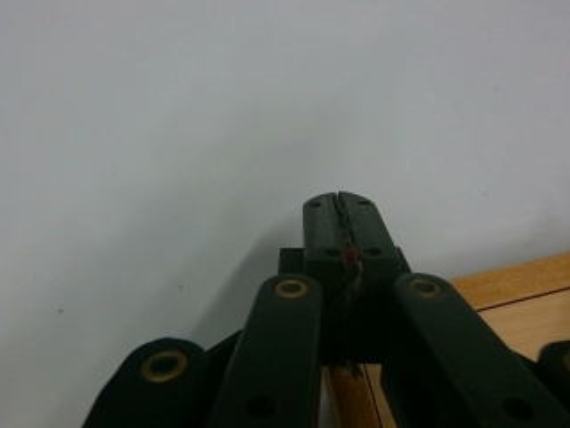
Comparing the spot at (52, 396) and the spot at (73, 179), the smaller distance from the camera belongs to the spot at (52, 396).
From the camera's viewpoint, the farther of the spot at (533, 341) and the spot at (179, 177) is the spot at (179, 177).
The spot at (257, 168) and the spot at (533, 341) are 99 mm apart.
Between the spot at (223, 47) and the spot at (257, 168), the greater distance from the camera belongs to the spot at (223, 47).
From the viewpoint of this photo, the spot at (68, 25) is 170 mm away.
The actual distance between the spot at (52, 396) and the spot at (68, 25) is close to 149 mm.
